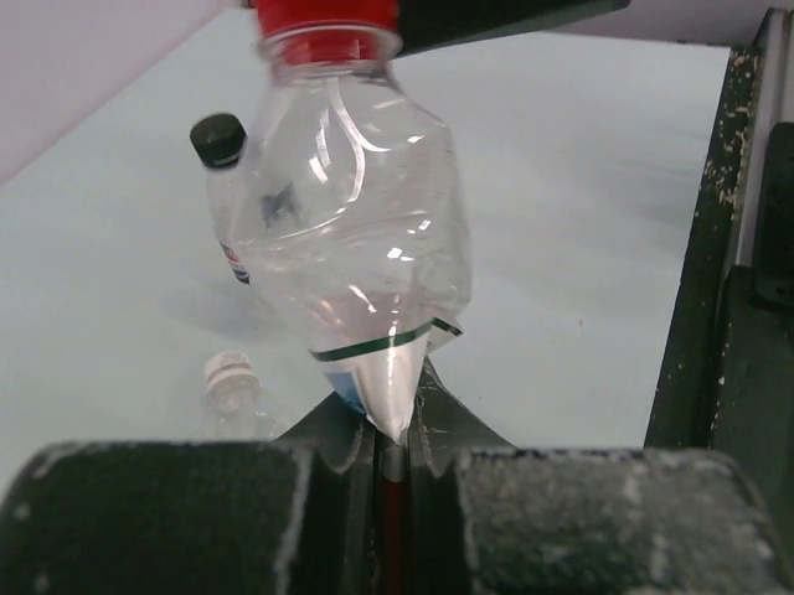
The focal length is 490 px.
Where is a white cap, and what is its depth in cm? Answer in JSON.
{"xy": [227, 365], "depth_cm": 31.0}
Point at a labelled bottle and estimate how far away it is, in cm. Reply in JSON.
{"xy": [218, 135], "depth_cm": 26.6}
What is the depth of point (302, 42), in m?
0.103
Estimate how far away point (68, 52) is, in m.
0.577
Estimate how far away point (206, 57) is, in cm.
66.4
